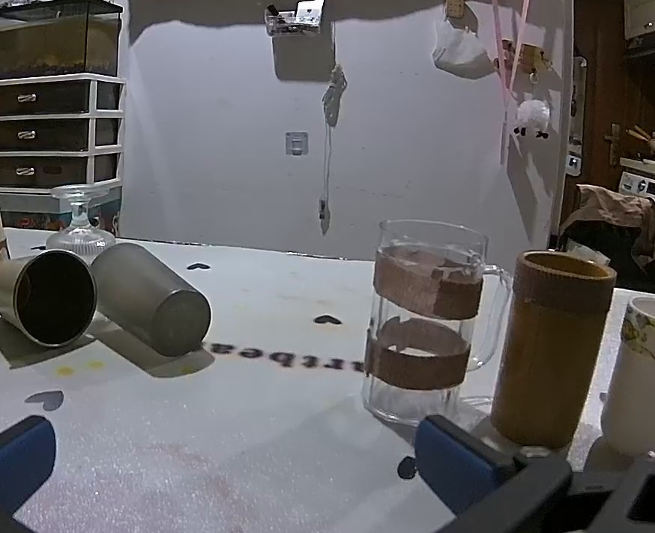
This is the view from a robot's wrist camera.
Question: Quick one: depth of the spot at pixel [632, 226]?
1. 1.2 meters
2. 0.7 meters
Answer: 1. 1.2 meters

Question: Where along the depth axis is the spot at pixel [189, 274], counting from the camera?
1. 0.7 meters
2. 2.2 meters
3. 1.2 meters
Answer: 1. 0.7 meters

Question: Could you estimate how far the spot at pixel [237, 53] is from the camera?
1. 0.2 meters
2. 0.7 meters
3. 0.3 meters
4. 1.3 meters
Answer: 4. 1.3 meters

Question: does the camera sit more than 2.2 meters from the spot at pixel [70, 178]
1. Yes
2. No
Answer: 2. No

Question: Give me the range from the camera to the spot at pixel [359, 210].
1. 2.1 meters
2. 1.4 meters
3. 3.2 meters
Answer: 2. 1.4 meters

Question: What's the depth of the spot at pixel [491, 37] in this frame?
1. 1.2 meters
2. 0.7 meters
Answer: 1. 1.2 meters

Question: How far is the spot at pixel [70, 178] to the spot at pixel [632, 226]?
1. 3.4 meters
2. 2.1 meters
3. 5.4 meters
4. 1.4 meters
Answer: 4. 1.4 meters

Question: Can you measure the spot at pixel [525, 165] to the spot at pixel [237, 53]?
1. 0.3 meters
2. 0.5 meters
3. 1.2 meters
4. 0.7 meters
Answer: 4. 0.7 meters

